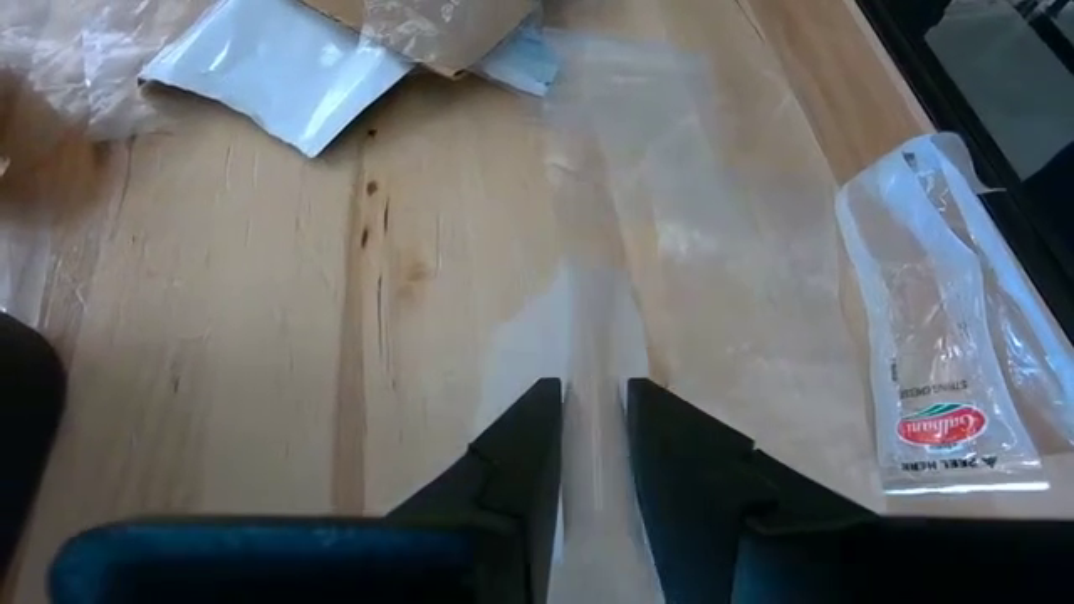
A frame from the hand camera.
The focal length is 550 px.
For the red logo, the width is 1.2cm.
The range from the camera to the red logo is 14.8cm.
